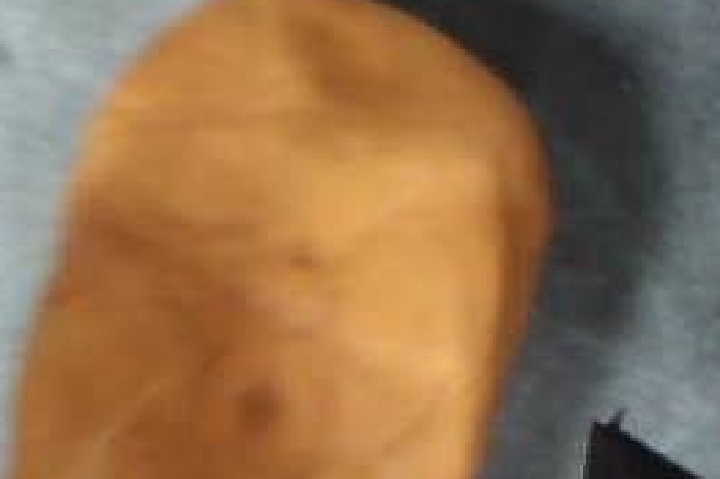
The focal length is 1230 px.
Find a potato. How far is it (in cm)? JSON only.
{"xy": [280, 318], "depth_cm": 11.5}
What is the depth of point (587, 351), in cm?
15.2
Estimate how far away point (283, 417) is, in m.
0.115
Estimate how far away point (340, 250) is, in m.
0.114
